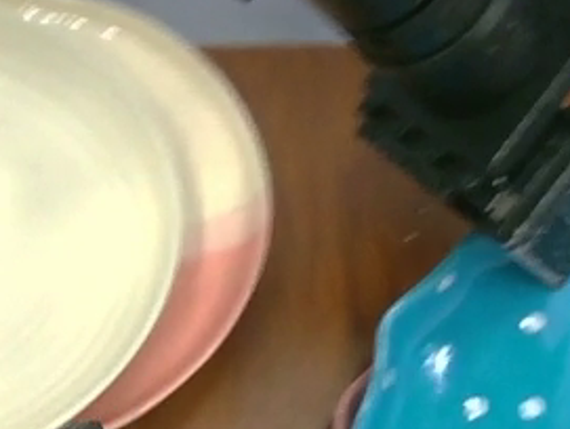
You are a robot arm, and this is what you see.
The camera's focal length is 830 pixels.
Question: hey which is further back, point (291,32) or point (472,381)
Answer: Farther: point (291,32)

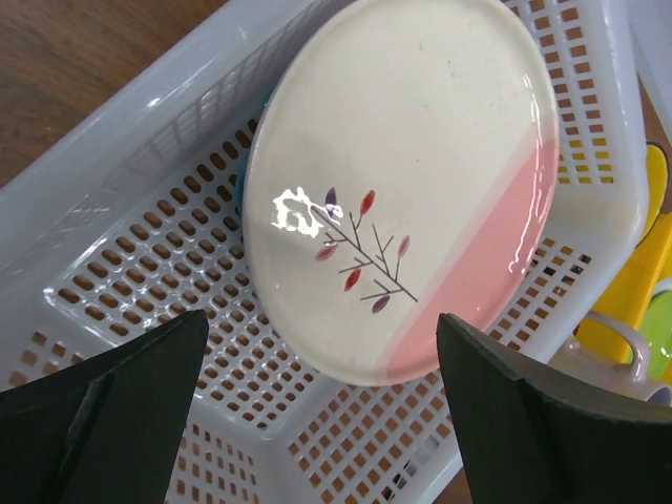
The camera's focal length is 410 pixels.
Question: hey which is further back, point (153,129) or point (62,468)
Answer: Farther: point (153,129)

